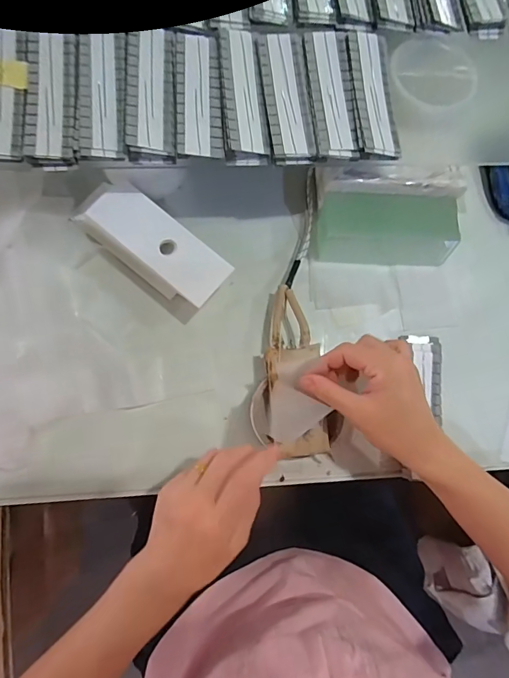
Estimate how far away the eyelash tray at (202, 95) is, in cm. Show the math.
Opposite edges: (198, 35), (200, 158)
Actual size ≈ 11.2 cm
Size in the image = √((200 - 198)² + (158 - 35)²) = 123 px
Focal length ≈ 420 px
Distance from the camera = focal length · actual size / size in the image = 420 · 11.2 / 123 = 38.2 cm
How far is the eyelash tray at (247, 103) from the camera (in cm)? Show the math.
Opposite edges: (239, 29), (249, 163)
Actual size ≈ 12.3 cm
Size in the image = √((249 - 239)² + (163 - 29)²) = 134 px
Distance from the camera = focal length · actual size / size in the image = 420 · 12.3 / 134 = 38.6 cm
